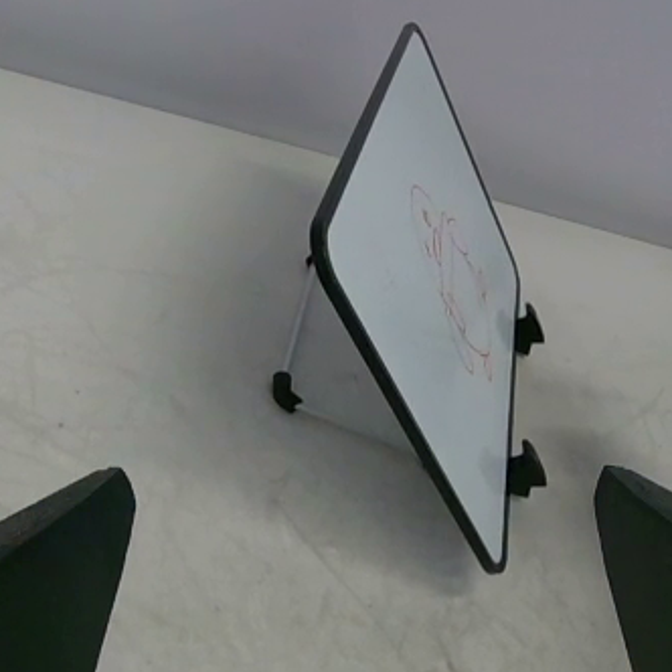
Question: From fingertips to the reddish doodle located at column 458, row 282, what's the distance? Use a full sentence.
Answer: The reddish doodle located at column 458, row 282 lies roughly 32.5 cm from the fingertips.

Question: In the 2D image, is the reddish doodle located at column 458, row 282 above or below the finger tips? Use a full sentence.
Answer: In the 2D image, the reddish doodle located at column 458, row 282 is above the finger tips.

